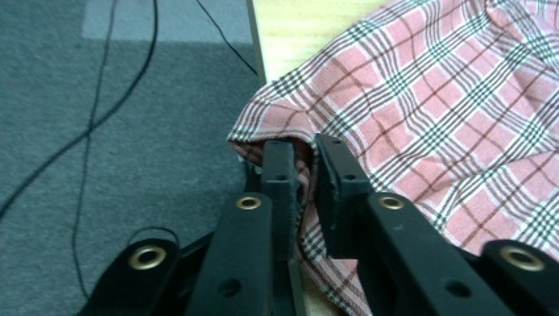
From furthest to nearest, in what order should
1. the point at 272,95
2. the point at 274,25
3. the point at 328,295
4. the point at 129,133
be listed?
1. the point at 129,133
2. the point at 274,25
3. the point at 272,95
4. the point at 328,295

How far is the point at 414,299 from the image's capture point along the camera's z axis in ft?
0.163

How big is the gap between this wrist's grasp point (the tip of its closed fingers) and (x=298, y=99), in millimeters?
33

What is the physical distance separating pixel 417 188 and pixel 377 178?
0.018 m

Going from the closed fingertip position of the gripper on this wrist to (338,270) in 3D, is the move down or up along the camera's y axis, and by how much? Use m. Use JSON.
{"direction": "down", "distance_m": 0.029}

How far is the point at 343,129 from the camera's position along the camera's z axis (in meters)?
0.115

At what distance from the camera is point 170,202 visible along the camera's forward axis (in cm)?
76.4

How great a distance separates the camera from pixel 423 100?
0.140m

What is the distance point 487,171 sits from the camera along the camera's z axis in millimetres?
130

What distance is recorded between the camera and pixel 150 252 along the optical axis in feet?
0.199

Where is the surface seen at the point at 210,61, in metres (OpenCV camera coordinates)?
(-0.236, -0.330, 0.971)

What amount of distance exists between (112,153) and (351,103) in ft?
2.713

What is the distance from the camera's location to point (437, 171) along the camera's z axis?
0.401ft

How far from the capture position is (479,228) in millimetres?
114

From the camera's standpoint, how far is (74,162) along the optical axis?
29.78 inches

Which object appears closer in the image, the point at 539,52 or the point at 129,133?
the point at 539,52

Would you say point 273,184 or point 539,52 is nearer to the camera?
point 273,184

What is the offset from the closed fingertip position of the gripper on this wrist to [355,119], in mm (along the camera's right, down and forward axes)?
(21, -23, 3)

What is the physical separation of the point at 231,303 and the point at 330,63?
0.340 feet

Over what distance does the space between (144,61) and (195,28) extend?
0.740 ft

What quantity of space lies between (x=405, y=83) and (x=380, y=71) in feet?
0.057

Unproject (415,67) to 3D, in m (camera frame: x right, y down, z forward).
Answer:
(0.070, -0.046, 0.145)

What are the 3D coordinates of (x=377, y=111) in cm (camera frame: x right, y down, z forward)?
(4.2, -2.0, 12.3)

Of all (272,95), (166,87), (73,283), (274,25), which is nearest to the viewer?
(272,95)

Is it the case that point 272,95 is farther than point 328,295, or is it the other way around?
point 272,95

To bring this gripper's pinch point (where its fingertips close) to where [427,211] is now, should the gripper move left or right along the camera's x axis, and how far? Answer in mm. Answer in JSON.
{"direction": "right", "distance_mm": 47}

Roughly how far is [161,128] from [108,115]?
154 millimetres
